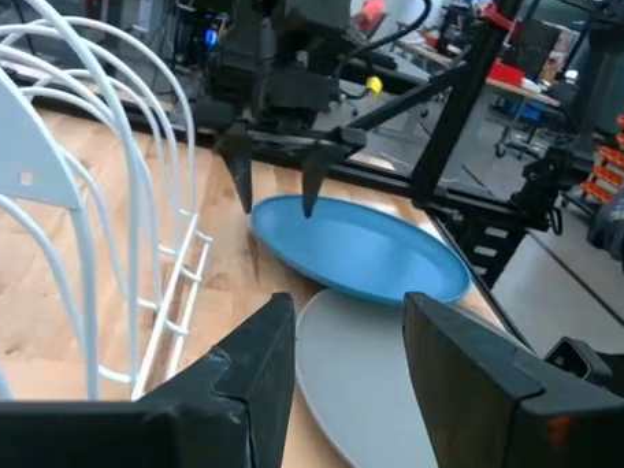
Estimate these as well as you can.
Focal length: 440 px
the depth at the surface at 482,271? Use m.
0.895

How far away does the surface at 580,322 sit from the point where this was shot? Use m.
2.280

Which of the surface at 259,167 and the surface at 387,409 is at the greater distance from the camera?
surface at 259,167

